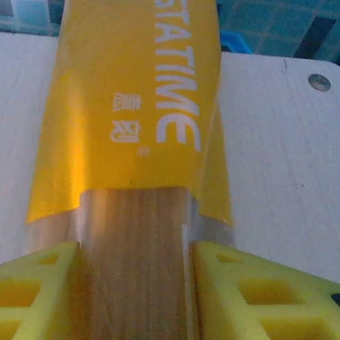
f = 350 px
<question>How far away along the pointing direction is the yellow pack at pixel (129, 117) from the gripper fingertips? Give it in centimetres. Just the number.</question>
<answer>4.6</answer>
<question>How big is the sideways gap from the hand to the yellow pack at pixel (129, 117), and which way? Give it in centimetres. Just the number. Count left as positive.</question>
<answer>0.2</answer>
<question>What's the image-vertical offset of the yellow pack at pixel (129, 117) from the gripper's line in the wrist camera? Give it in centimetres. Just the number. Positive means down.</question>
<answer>-2.0</answer>
